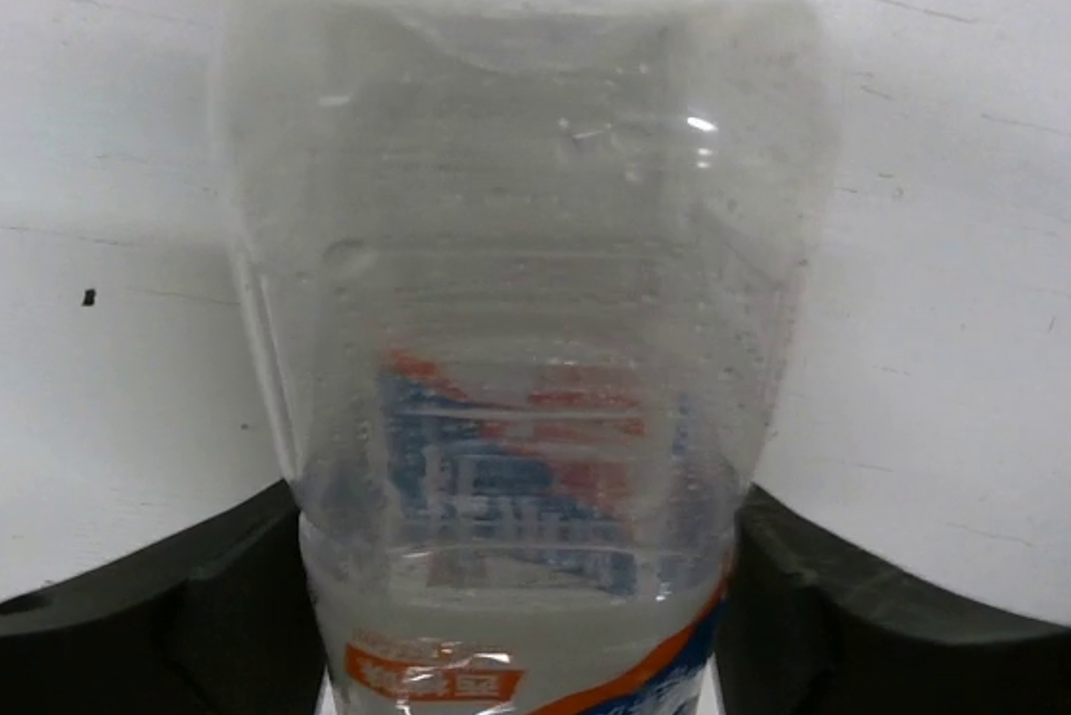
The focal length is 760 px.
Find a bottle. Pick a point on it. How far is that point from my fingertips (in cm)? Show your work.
Where the fingertips would meet: at (522, 472), depth ≈ 14.9 cm
Bottle: at (522, 153), depth ≈ 12.5 cm
Forward = object depth - fingertip depth = 12.5 - 14.9 = -2.4 cm
Right of the fingertips ≈ 0.1 cm
Down from the fingertips ≈ -5.5 cm
Distance = √(forward² + right² + down²) = √((-2.4)² + 0.1² + (-5.5)²) = 6.0 cm
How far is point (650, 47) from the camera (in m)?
0.118
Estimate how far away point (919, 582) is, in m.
0.085
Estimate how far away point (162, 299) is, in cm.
13.9
